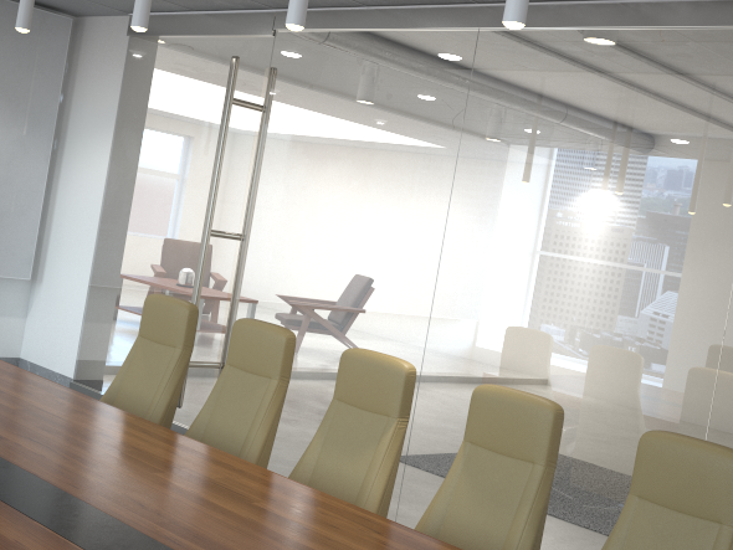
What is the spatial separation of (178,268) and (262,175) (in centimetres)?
120

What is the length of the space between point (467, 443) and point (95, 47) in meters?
6.95

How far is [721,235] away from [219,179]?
4.07 metres

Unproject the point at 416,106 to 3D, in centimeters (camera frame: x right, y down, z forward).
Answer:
(34, -113, 735)

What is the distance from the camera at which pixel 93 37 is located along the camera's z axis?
33.7ft

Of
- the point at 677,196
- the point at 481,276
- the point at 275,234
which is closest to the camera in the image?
the point at 677,196

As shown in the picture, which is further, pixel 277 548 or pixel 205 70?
pixel 205 70

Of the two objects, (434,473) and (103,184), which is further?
(103,184)

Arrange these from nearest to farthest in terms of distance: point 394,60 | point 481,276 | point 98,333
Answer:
point 481,276 → point 394,60 → point 98,333

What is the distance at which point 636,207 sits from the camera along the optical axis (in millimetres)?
6137

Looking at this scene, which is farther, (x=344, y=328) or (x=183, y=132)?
(x=183, y=132)

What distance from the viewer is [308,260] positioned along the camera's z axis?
7.95 m

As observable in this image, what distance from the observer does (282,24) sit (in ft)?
27.3

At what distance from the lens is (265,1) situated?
8.18m

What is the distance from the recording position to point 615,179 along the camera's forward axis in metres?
6.25

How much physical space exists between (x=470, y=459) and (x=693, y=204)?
2220 mm

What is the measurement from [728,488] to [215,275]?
5.49 metres

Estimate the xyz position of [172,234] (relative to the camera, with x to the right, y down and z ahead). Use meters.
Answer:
(-1.60, -0.34, 9.10)

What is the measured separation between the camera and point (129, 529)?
11.4 feet

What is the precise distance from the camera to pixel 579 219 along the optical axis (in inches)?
252

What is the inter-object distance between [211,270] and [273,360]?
3.36m

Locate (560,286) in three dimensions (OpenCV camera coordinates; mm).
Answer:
(1141, 65, 6442)

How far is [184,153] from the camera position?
908cm
